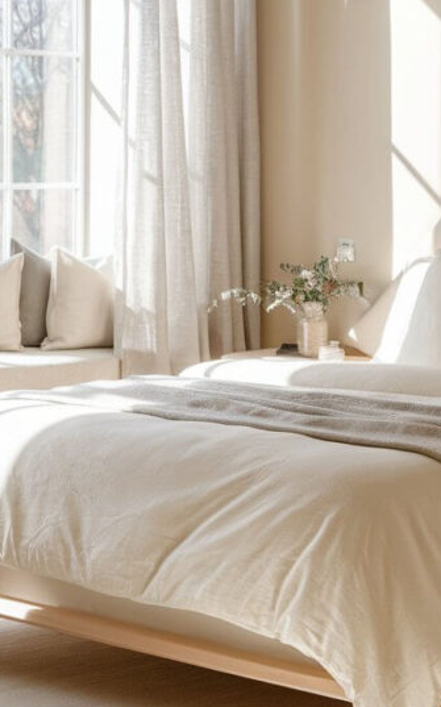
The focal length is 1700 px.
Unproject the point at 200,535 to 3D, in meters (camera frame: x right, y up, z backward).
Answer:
(-0.04, -0.41, -3.86)

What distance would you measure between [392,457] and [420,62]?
3.06 meters

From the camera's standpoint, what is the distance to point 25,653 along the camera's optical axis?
4585 millimetres

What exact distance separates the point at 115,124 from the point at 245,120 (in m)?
0.55

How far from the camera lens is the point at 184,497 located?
12.9 feet

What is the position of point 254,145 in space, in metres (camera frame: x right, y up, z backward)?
(0.15, 0.88, -7.18)

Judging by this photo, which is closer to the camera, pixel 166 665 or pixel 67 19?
pixel 166 665

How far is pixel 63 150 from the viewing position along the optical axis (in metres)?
7.26

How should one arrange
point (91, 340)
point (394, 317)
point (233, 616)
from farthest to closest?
point (91, 340)
point (394, 317)
point (233, 616)

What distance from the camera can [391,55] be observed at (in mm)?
6696

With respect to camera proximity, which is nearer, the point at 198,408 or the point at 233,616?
the point at 233,616

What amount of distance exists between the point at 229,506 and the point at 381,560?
0.42 m

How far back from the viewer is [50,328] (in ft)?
22.4

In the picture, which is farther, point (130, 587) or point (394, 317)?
point (394, 317)

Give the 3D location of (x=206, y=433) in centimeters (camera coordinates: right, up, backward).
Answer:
(-4, -19, -415)

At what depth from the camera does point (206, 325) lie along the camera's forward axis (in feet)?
23.2

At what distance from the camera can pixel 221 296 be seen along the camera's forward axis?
705cm

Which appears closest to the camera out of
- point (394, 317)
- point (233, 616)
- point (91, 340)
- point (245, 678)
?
point (233, 616)

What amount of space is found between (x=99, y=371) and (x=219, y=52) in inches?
56.8

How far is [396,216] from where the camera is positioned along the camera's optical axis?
671cm

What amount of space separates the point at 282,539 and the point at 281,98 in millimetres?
3759

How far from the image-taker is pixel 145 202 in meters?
6.89

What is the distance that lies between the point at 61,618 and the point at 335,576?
91cm
